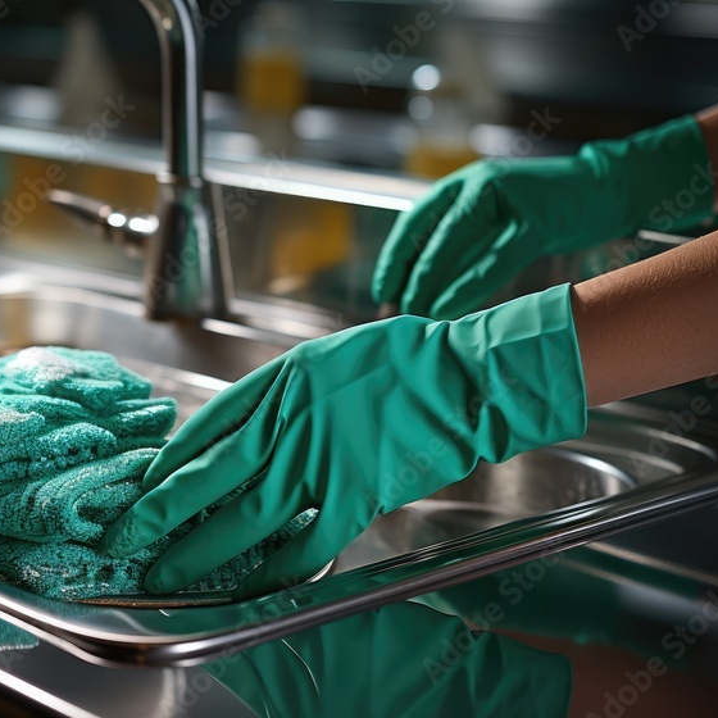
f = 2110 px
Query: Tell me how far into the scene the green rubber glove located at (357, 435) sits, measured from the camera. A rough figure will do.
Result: 1005 millimeters.
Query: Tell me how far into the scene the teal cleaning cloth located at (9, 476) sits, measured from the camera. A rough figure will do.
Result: 1022 millimeters.
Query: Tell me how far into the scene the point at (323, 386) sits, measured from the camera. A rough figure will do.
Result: 1007 millimeters.
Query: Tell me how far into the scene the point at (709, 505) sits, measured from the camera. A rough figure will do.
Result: 1165 millimeters.
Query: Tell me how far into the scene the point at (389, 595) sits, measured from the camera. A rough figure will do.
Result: 1007 millimeters.
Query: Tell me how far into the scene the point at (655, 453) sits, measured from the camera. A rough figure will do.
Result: 1277 millimeters.
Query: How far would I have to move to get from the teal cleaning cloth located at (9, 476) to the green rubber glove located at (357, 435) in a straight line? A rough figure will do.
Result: 168 millimeters.
